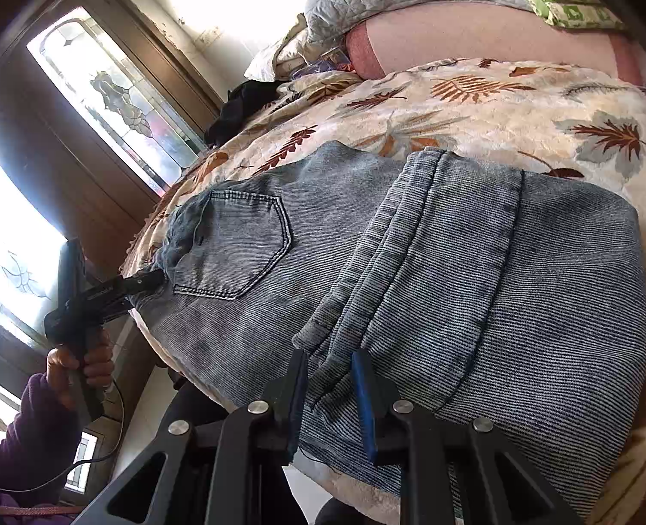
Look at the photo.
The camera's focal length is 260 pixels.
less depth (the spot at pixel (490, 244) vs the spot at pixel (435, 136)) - The spot at pixel (490, 244).
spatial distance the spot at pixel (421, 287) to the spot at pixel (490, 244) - 4.1cm.
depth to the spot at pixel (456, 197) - 12.5cm.
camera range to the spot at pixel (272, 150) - 44.0cm.
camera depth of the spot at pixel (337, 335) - 12.8cm.
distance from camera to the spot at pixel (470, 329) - 9.6cm.
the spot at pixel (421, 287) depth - 11.9cm.
